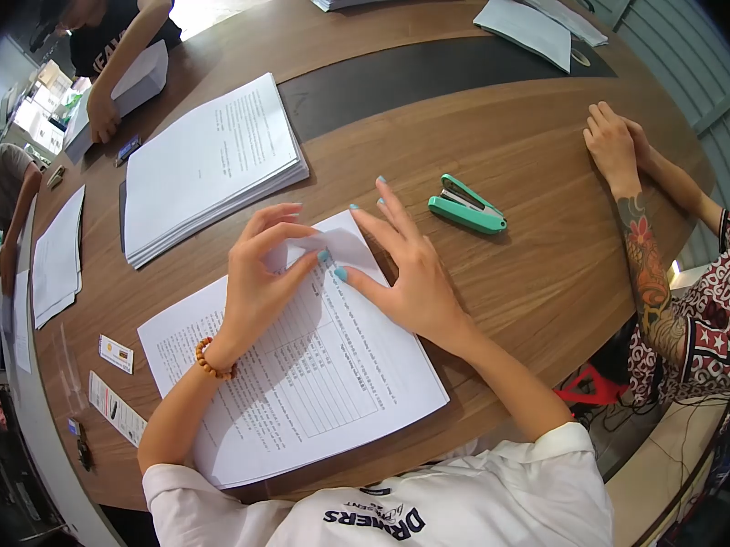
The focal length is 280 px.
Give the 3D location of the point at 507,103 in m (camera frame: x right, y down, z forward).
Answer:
(0.220, -0.263, 0.334)

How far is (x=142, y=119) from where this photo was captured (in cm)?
37.2

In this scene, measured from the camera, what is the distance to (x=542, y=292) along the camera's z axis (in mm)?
294

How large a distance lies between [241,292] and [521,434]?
1.086ft

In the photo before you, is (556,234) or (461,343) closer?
(461,343)

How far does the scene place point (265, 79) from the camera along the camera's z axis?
1.139ft

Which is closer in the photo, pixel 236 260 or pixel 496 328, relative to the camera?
pixel 236 260

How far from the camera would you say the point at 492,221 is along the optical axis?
11.53 inches

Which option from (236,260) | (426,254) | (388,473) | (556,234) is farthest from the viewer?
(556,234)

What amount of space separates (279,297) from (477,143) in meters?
0.315

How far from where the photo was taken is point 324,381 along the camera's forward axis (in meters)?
0.248

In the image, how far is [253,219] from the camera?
24.7cm

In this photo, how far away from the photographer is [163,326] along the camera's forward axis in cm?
26.0

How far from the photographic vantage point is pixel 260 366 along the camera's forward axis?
25.5 centimetres

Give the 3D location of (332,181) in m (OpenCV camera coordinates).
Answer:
(-0.039, -0.112, 0.331)

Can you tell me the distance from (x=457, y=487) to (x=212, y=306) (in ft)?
0.996

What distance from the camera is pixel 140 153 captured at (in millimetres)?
345

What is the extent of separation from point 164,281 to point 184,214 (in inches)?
3.85

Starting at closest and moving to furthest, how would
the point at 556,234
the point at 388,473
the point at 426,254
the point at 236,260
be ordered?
the point at 236,260 < the point at 426,254 < the point at 388,473 < the point at 556,234

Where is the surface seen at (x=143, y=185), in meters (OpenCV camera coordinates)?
(-0.354, -0.143, 0.331)

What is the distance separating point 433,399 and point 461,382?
0.063 meters

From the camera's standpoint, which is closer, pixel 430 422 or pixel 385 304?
pixel 385 304

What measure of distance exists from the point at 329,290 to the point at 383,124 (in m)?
0.235
